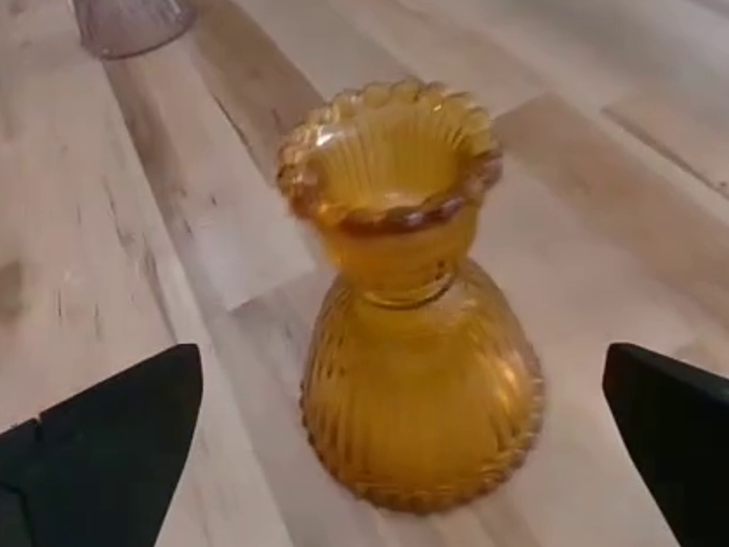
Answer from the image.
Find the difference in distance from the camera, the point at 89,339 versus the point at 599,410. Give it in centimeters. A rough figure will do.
4

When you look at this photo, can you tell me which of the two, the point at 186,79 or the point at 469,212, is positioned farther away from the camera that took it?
point at 186,79

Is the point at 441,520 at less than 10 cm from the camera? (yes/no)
no

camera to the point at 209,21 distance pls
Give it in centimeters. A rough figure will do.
34

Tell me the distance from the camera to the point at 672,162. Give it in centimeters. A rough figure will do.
21

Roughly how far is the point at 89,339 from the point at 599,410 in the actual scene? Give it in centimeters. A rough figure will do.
17

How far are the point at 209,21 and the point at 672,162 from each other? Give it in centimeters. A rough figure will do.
27

